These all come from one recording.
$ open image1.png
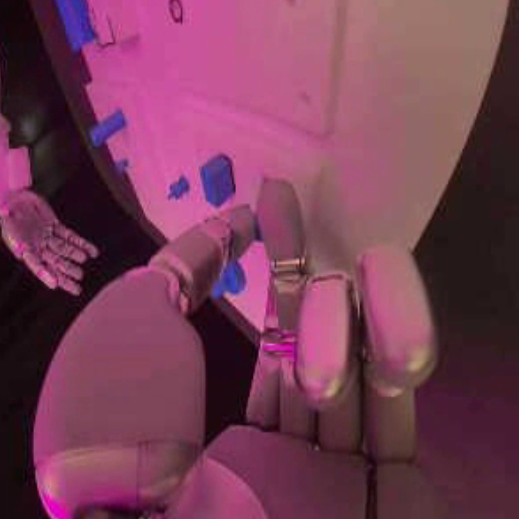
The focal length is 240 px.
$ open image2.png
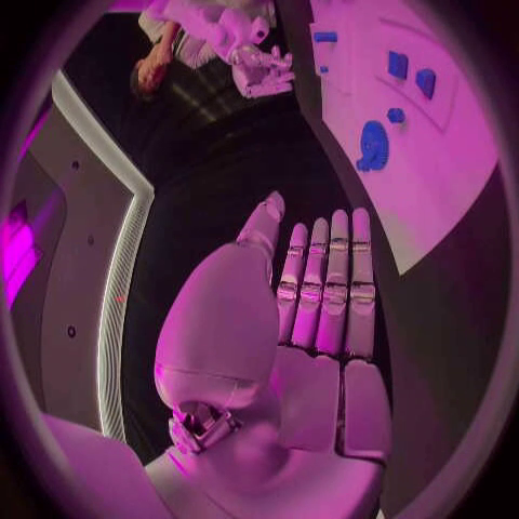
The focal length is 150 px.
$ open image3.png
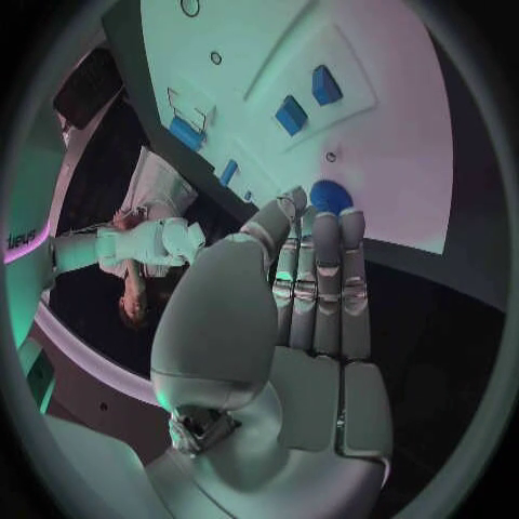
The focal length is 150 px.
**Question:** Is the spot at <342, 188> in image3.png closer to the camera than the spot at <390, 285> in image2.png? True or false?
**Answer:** True

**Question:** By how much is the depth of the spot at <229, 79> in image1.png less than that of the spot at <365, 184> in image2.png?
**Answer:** 0.109 meters

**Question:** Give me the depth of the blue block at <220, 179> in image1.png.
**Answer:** About 0.141 meters

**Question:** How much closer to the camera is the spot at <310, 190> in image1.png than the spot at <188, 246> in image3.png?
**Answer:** 0.227 meters

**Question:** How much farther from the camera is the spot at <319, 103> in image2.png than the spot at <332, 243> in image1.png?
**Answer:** 0.171 meters

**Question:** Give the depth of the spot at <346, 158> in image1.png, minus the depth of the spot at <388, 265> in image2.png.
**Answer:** -0.104 meters

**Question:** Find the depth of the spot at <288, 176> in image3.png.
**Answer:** About 0.195 meters

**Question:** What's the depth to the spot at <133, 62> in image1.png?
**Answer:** About 0.159 meters

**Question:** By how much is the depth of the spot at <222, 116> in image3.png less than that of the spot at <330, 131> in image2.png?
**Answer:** 0.146 meters

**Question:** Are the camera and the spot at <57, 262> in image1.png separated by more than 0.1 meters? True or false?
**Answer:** True

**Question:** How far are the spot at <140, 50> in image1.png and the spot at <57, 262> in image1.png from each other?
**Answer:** About 0.302 meters

